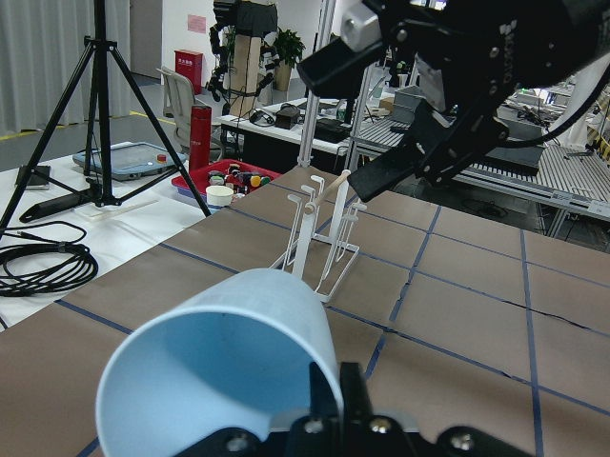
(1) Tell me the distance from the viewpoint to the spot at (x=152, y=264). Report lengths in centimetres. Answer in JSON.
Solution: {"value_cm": 82.0}
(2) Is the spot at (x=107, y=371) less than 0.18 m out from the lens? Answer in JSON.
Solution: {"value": true}
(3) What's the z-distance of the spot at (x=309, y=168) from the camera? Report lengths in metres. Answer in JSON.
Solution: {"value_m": 1.457}
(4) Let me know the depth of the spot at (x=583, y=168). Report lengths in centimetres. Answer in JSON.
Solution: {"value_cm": 223.1}
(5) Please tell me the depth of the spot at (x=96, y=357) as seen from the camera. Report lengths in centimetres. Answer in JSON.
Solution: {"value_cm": 59.7}
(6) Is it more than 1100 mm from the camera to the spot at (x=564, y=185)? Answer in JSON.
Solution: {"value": true}
